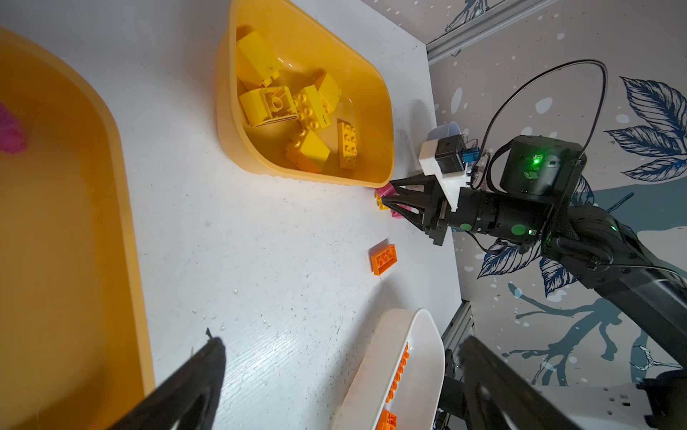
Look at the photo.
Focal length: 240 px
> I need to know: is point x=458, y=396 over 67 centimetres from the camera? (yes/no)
No.
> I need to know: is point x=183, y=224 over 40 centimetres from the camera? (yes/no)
No.
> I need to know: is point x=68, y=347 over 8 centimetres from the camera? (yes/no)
Yes.
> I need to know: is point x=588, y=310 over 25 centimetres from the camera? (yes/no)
Yes.
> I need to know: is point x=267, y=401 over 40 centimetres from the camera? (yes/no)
No.
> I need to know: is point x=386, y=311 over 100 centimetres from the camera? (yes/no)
No.
